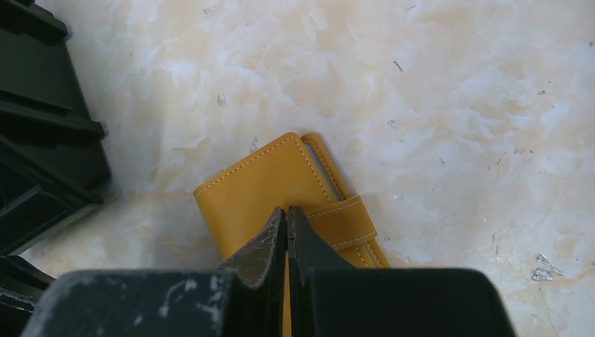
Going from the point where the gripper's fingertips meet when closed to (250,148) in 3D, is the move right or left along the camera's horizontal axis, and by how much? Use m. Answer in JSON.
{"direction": "left", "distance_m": 0.024}

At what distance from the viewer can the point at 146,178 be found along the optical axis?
0.657 feet

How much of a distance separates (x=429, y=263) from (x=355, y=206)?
0.046m

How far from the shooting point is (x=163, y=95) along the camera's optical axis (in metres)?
0.202

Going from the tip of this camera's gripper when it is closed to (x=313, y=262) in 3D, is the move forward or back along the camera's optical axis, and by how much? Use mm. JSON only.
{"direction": "back", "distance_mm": 68}

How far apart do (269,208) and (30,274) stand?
109 mm

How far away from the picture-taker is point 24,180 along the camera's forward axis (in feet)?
0.550

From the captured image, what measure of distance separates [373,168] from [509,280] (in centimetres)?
8.1

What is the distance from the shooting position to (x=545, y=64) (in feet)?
0.464

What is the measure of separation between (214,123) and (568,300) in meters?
0.200

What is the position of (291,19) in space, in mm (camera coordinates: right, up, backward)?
(-4, 90, -180)

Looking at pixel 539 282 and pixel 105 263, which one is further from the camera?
pixel 105 263

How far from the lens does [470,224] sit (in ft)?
0.476

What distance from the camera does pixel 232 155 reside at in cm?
18.4

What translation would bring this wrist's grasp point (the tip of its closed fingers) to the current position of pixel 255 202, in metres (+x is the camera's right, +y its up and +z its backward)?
(-0.018, 0.004, -0.010)

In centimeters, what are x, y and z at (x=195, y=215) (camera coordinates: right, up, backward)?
(-6.3, -2.8, -18.7)

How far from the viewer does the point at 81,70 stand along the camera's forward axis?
22.6 cm

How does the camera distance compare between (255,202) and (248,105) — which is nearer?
(255,202)

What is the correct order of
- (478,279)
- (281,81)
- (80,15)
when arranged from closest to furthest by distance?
1. (478,279)
2. (281,81)
3. (80,15)

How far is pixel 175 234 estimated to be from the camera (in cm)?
19.0

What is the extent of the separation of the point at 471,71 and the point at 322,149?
0.084 m

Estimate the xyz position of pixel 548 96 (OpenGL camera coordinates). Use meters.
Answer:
(0.117, 0.035, -0.140)

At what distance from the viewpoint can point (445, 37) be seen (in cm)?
15.5

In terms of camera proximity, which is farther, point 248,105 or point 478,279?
point 248,105

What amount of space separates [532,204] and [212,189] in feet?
0.511

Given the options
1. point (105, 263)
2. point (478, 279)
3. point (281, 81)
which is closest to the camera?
point (478, 279)

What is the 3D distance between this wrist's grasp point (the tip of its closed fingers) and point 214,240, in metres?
0.048
